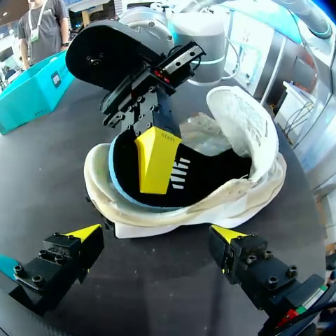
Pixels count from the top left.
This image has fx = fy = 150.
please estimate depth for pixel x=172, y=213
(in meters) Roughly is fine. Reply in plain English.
In this image, the depth of pixel x=172, y=213 is roughly 0.12 m.
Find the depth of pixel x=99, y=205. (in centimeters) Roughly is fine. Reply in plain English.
Pixel x=99, y=205 sits 11 cm from the camera.
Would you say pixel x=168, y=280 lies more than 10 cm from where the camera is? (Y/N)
Y
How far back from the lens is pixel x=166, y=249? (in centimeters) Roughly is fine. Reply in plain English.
Measured from the camera, pixel x=166, y=249 is 17 cm away.
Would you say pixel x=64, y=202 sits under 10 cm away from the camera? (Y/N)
N
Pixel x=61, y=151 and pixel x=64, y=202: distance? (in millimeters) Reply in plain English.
A string stretched from pixel x=61, y=151 to pixel x=64, y=202 would measure 118 mm.
